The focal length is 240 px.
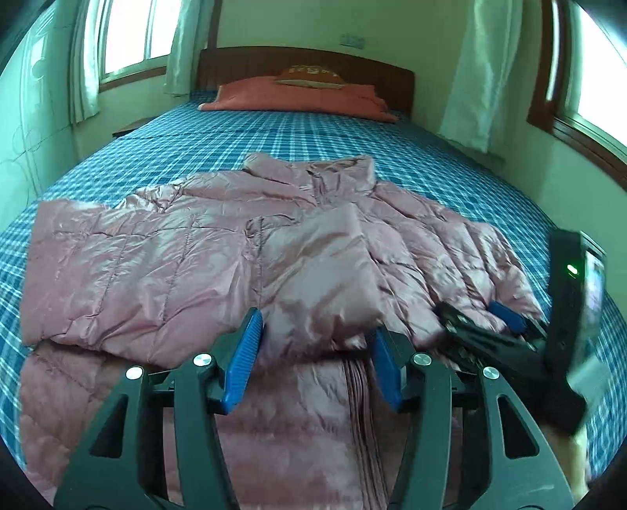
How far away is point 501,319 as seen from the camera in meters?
0.16

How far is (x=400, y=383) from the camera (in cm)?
6.9

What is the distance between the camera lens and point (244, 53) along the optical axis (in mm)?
1074

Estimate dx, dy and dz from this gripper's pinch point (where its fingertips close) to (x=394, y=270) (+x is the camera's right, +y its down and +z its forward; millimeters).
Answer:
(60, -22, 43)

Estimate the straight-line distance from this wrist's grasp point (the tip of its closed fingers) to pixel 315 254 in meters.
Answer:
0.04

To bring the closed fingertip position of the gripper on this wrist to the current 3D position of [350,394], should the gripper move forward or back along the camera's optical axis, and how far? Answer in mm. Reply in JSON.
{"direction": "back", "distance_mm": 22}

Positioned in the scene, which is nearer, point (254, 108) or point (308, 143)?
point (308, 143)

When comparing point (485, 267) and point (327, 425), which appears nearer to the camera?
point (327, 425)

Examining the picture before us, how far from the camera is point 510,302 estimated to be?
0.18 meters

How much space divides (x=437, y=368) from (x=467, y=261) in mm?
185

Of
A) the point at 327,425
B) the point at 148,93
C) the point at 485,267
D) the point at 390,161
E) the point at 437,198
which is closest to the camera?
the point at 327,425

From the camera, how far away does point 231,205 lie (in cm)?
22.5

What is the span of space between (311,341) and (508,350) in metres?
0.11

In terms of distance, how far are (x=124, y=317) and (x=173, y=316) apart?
0.115 ft

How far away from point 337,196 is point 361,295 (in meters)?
0.18

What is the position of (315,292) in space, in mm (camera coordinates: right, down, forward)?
(0, 20, 126)

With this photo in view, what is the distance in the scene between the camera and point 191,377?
0.208 ft

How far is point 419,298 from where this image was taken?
157 millimetres

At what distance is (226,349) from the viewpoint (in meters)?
0.08

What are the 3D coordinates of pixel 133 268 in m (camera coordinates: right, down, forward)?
(-0.133, 0.010, 0.139)

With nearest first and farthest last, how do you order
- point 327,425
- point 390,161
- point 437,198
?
point 327,425
point 437,198
point 390,161

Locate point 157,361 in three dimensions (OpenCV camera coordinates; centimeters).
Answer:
(-8.4, 5.7, 10.0)

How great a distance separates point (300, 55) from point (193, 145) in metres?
1.23

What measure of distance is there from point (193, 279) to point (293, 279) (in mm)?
65

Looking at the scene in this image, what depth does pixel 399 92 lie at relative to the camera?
129.0 cm

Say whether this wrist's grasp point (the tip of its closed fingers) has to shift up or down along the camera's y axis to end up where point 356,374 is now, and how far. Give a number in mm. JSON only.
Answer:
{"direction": "down", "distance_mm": 29}

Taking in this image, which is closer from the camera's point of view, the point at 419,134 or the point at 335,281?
the point at 335,281
